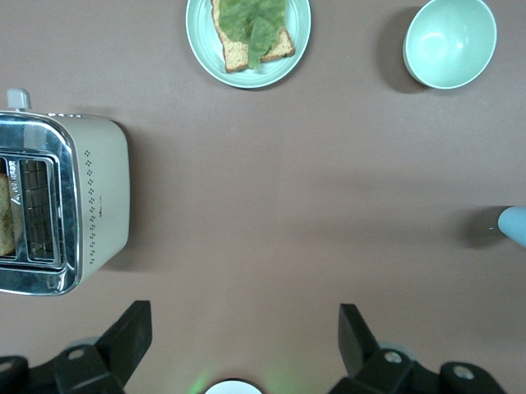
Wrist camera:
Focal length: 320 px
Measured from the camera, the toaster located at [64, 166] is 40 centimeters away.
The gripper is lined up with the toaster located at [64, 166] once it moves 25 centimeters to the left and 8 centimeters up.
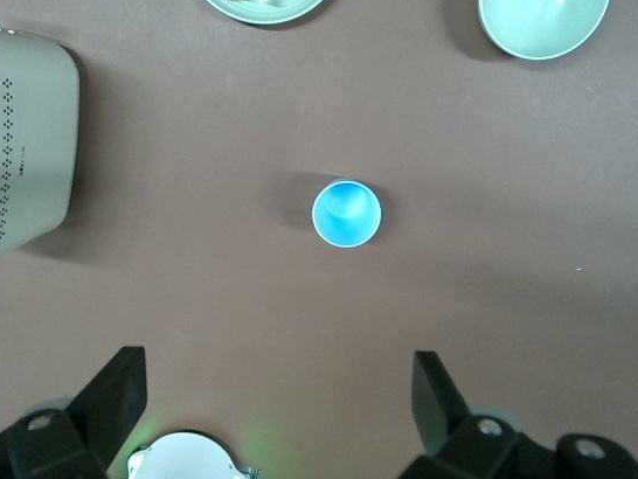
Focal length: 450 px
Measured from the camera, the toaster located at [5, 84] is 43 centimeters away.
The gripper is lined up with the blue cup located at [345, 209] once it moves 6 centimeters to the right and 2 centimeters up.
